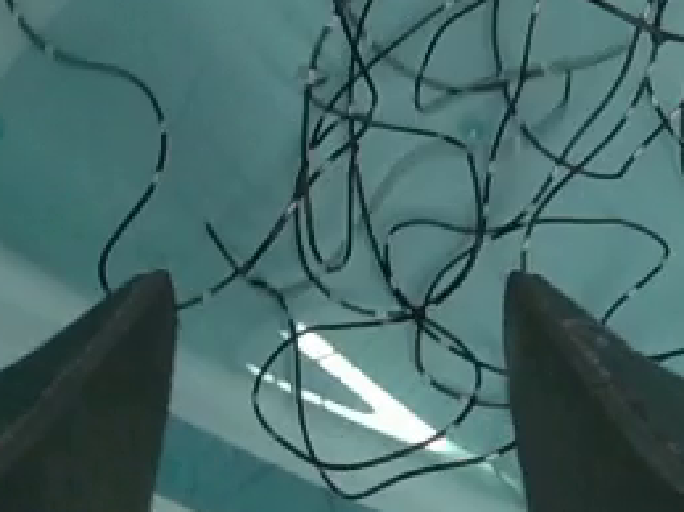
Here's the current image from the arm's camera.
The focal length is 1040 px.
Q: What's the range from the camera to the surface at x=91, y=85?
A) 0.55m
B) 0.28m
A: B) 0.28m
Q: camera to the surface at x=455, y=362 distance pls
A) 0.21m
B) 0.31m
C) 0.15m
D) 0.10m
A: B) 0.31m
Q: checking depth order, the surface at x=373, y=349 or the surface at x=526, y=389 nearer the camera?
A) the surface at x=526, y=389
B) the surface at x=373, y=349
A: A) the surface at x=526, y=389
